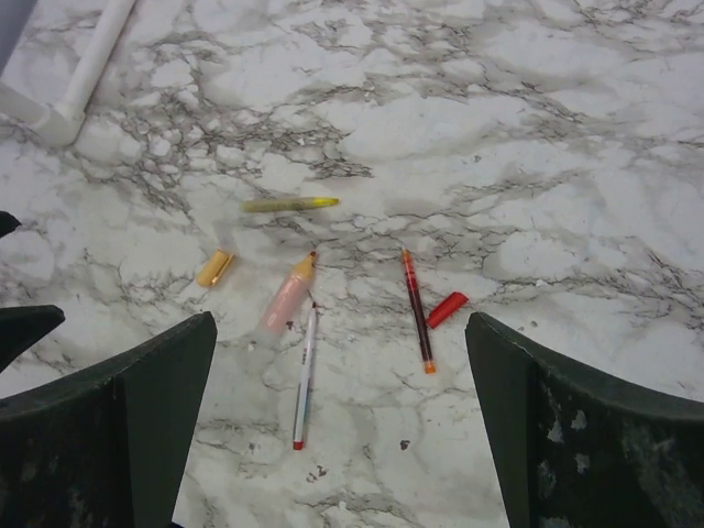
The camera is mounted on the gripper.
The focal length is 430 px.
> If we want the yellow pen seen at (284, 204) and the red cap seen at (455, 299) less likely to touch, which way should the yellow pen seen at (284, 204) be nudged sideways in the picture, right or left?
left
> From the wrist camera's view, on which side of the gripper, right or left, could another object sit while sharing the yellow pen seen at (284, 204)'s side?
left
